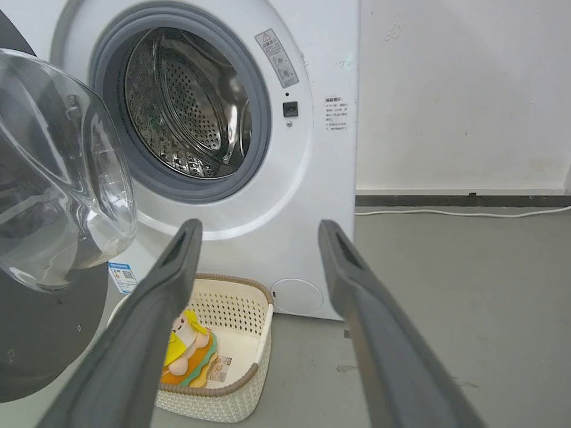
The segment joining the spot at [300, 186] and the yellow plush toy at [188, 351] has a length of 0.38 m.
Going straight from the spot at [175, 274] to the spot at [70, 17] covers 0.58 m.
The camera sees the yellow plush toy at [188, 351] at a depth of 0.54 m.
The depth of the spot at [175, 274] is 0.08 m.
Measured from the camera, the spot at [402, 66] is 0.85 m away.
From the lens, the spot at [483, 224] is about 0.96 m away.
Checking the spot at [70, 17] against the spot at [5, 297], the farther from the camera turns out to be the spot at [70, 17].
